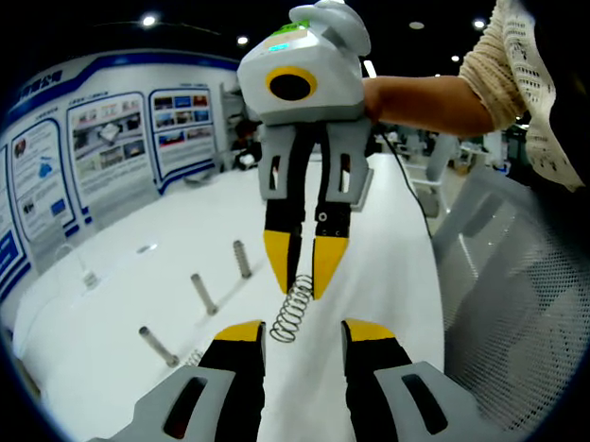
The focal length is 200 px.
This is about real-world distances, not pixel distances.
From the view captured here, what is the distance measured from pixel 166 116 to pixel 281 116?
244.2 centimetres

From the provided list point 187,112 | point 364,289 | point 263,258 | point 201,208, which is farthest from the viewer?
point 187,112

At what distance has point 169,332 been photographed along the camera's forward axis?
0.183 m

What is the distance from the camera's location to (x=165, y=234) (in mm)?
461

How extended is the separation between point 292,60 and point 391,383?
0.456 feet

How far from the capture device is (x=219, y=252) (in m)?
0.350

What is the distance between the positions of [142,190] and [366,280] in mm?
1129

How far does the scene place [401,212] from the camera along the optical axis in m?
0.425

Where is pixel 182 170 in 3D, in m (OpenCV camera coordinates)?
(-1.349, -0.612, 2.072)

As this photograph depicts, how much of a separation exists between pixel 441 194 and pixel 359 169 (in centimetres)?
110.3

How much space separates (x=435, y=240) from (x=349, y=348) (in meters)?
0.327

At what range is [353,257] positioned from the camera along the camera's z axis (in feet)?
0.969

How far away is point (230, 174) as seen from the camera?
1.235 meters

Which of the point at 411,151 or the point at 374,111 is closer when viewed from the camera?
the point at 374,111

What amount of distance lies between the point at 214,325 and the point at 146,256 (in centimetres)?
29.7

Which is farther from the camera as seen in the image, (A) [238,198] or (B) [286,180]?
(A) [238,198]

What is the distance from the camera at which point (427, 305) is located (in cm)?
18.2

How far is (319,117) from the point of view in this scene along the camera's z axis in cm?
12.2

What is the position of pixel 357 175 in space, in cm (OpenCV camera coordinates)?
(4.0, -3.0, 12.2)

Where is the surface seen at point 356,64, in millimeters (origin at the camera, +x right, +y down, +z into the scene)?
(37, -97, 91)

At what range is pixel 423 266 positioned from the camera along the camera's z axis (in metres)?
0.245

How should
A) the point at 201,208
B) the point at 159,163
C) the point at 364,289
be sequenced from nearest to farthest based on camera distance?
1. the point at 364,289
2. the point at 201,208
3. the point at 159,163

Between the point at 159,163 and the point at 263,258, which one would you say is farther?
the point at 159,163
